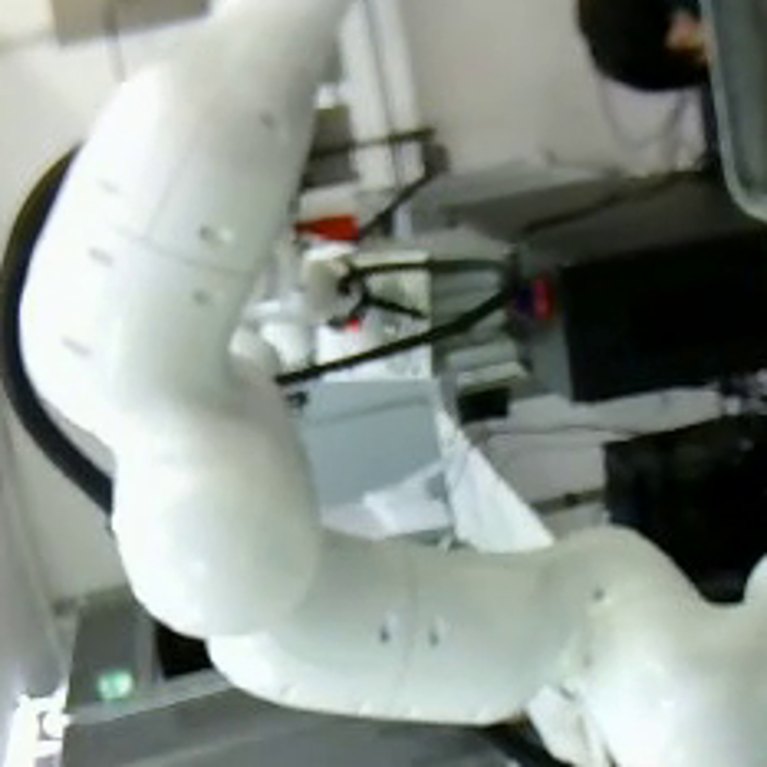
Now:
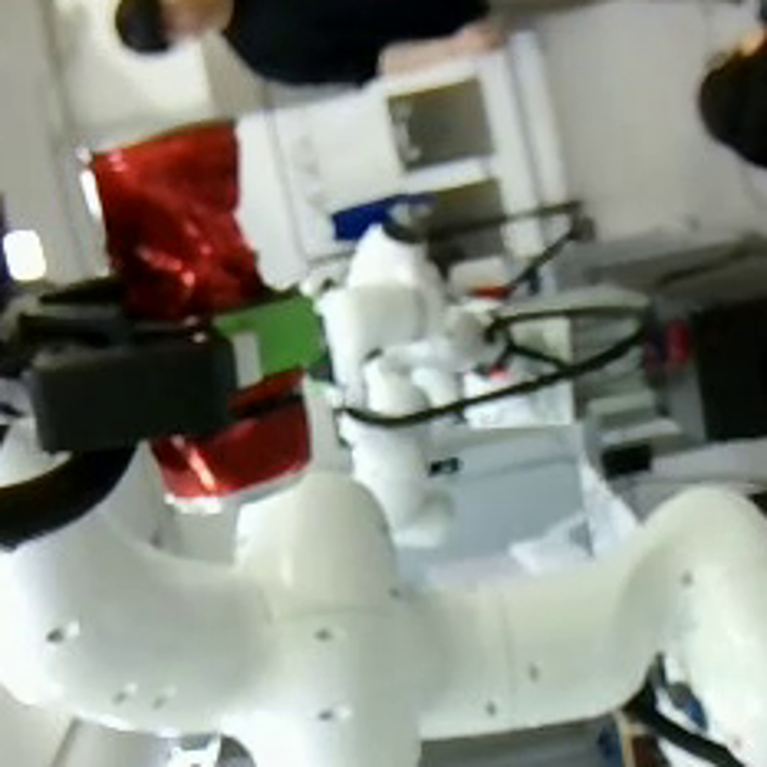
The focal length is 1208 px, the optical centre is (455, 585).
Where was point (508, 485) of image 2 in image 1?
[359, 429]
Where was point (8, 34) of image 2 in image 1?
out of view
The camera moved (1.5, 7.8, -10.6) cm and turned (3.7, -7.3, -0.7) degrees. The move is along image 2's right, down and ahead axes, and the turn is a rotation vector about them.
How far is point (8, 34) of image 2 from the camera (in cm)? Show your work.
Match in image 1: out of view, so can't triangulate
Depth ≈ 501.7 cm
